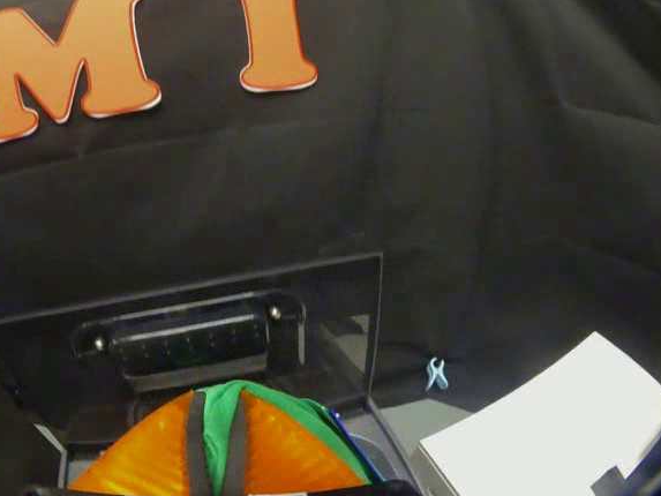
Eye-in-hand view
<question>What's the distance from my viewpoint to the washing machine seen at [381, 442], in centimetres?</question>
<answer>36.6 cm</answer>
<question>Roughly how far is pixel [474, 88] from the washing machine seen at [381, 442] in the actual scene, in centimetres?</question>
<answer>86.4 cm</answer>
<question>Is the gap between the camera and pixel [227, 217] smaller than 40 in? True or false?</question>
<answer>True</answer>
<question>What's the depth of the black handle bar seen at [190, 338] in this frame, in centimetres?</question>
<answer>28.9 cm</answer>
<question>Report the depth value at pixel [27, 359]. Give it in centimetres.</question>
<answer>24.7 cm</answer>
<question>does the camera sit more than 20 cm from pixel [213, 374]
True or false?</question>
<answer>True</answer>
